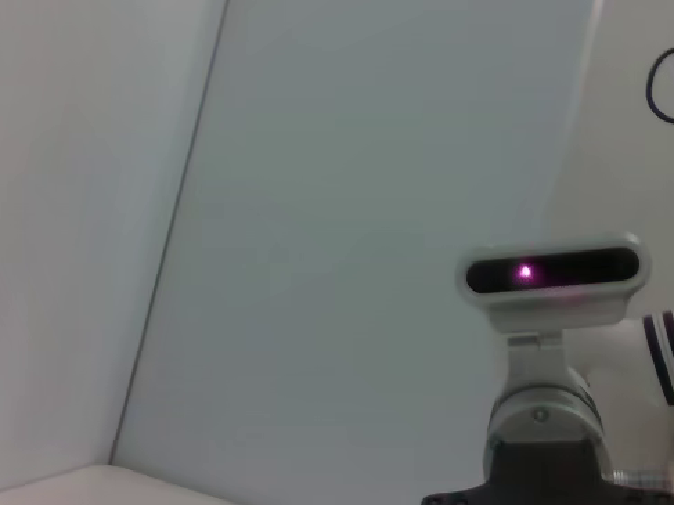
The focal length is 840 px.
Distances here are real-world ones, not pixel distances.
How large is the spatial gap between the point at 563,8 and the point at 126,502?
64.3 cm

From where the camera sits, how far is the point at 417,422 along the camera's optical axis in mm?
846

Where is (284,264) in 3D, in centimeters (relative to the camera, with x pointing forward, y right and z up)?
(88.5, -5.5, -1.3)

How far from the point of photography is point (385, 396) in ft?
2.802

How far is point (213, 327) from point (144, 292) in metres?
0.084

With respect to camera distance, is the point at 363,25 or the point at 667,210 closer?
the point at 363,25

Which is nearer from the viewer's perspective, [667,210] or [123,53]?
[123,53]

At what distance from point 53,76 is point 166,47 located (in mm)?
176

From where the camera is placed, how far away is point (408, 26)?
0.866m

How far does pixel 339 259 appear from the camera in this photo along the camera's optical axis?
0.872 m

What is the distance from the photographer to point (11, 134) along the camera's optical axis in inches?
25.02

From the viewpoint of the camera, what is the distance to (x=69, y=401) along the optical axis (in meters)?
0.820

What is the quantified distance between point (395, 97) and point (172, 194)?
0.853ft

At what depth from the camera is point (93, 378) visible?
0.851m

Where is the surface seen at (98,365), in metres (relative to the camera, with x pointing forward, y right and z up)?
(0.854, -0.241, -0.115)

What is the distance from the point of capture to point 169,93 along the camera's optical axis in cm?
85.0

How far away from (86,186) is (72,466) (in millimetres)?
302

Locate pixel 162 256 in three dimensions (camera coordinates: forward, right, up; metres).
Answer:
(0.923, -0.191, -0.005)

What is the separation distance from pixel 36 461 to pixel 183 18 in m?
0.451

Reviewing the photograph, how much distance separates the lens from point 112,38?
0.734 metres

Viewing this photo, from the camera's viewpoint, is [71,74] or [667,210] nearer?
[71,74]
